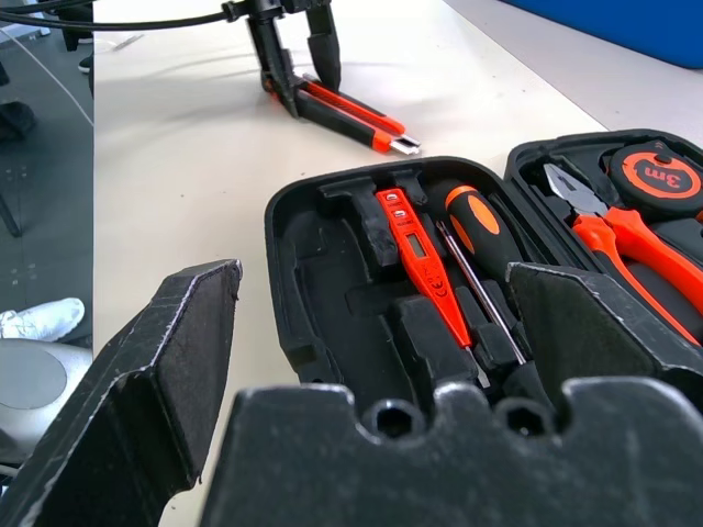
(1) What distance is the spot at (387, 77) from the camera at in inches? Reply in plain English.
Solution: The spot at (387, 77) appears at a camera distance of 15.3 inches.
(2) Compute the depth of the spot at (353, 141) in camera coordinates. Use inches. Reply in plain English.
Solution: The spot at (353, 141) is at a depth of 12.7 inches.
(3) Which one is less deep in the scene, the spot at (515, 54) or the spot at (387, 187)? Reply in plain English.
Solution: Between the spot at (515, 54) and the spot at (387, 187), the one more in the foreground is the spot at (387, 187).
